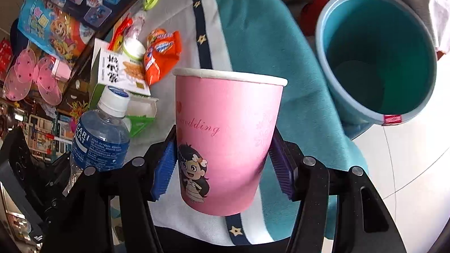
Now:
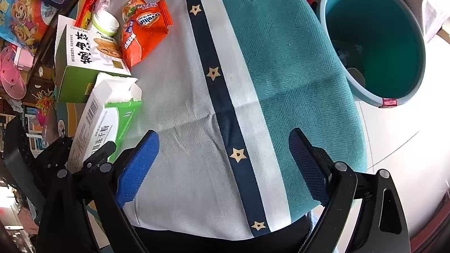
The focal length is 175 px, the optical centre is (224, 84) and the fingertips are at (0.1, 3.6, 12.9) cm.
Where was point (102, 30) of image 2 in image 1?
[130, 55]
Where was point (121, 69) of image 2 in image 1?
[142, 89]
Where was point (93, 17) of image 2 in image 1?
[123, 43]
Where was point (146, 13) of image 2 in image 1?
[163, 42]
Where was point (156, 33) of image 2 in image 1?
[170, 59]
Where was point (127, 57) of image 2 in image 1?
[147, 78]
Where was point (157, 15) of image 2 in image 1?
[170, 44]
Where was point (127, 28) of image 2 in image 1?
[148, 54]
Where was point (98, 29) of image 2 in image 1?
[126, 54]
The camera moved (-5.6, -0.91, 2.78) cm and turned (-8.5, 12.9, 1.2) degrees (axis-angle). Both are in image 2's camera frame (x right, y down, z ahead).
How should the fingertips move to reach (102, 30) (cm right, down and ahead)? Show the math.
Match in image 1: (130, 55)
Lens distortion: too large to triangulate
Estimated depth ~ 21.7 cm
Right of the camera ~ -19.2 cm
Down from the camera ~ -8.5 cm
Offset = (right, down, depth) - fingertips = (-19.2, -8.5, 21.7) - (0.1, 3.6, 12.9) = (-19.3, -12.1, 8.8) cm
Is that point where the fingertips would close? no
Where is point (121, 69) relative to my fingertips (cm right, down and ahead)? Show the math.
Match in image 1: (142, 89)
Lens distortion: too large to triangulate
Estimated depth ~ 20.4 cm
Right of the camera ~ -13.7 cm
Down from the camera ~ -1.9 cm
Offset = (right, down, depth) - fingertips = (-13.7, -1.9, 20.4) - (0.1, 3.6, 12.9) = (-13.8, -5.5, 7.5) cm
Is that point where the fingertips would close? no
